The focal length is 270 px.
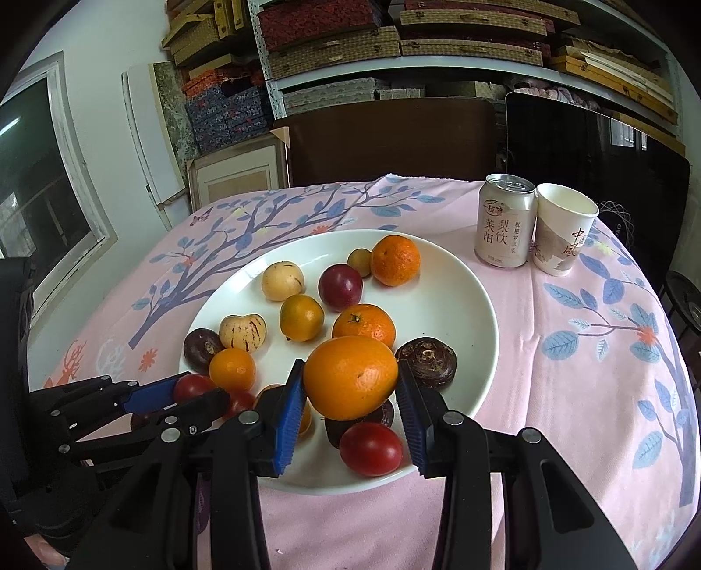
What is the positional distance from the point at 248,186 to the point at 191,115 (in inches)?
26.13

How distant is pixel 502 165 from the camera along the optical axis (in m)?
0.793

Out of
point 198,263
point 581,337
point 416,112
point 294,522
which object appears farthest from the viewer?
point 416,112

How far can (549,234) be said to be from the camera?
0.209 m

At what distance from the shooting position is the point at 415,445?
76 millimetres

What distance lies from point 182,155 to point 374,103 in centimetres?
107.3

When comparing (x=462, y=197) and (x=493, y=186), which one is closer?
(x=493, y=186)

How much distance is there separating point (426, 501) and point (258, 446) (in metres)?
0.119

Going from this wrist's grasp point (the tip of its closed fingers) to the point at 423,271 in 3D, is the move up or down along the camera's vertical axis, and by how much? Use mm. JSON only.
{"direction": "up", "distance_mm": 63}

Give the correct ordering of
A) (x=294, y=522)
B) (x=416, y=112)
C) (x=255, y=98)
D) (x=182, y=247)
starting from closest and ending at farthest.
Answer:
(x=294, y=522)
(x=182, y=247)
(x=416, y=112)
(x=255, y=98)

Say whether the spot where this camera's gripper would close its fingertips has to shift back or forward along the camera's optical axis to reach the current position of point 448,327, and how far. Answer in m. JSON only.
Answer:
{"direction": "forward", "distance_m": 0.078}

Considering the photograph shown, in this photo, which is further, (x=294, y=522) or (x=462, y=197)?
(x=462, y=197)

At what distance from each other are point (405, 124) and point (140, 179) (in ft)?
4.114

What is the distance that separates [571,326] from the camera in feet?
0.594

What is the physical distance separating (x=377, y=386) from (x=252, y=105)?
138.1 centimetres

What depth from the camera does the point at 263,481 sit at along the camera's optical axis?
0.379 ft

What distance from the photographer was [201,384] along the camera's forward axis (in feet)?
0.491

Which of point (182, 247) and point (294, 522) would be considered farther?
point (182, 247)

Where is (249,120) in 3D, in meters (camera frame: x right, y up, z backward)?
(-0.500, 0.864, -1.034)

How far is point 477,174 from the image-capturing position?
2.787ft

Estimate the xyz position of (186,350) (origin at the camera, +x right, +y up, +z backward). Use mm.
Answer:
(-136, -42, -189)

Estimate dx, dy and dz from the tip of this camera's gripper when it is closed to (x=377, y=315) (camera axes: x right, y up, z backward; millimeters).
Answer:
(16, 25, -54)

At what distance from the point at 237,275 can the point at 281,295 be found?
5.9 centimetres

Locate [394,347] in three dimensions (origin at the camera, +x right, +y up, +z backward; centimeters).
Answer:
(3.3, -3.8, -20.7)

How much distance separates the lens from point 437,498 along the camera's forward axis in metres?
0.122

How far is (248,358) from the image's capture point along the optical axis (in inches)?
7.33

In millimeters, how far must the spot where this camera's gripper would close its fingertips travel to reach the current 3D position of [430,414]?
56
